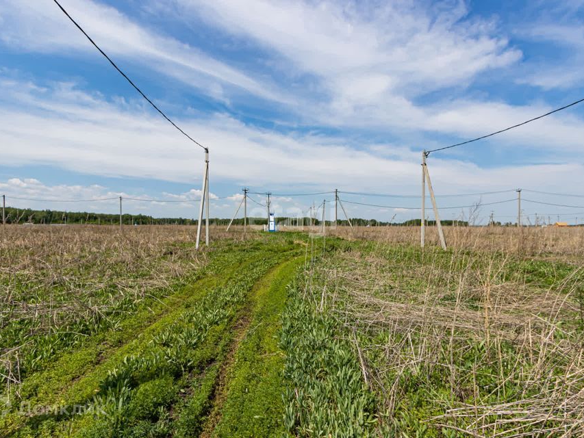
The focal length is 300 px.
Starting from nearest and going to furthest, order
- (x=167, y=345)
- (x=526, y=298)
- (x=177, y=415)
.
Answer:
(x=177, y=415), (x=167, y=345), (x=526, y=298)

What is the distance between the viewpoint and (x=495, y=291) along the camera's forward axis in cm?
611

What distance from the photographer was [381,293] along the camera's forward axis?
21.4 feet

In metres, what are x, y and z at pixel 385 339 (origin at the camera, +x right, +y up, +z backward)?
(1.32, -1.72, -4.30)

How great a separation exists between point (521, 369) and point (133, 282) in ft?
24.7

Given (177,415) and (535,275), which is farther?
(535,275)

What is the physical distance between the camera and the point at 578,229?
56.0ft

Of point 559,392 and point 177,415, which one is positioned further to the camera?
point 177,415

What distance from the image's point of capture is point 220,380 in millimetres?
3584

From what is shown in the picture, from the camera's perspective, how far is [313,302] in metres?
6.08

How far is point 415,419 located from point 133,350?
371 cm

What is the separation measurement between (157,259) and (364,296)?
738cm

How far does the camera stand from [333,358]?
3769mm

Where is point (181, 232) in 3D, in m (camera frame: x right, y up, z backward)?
(-7.53, -0.94, -20.54)

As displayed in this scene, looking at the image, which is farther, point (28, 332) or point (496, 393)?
point (28, 332)

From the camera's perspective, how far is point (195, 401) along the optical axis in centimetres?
315

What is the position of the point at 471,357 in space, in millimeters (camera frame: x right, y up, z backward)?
(2237, -1735, -3762)

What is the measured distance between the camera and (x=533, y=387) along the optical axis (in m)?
2.97

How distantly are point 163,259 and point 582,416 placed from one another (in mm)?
10658

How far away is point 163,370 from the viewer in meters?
3.67

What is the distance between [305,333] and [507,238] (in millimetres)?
13638

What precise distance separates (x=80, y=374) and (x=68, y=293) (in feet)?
11.1

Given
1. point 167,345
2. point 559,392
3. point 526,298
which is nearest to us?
point 559,392
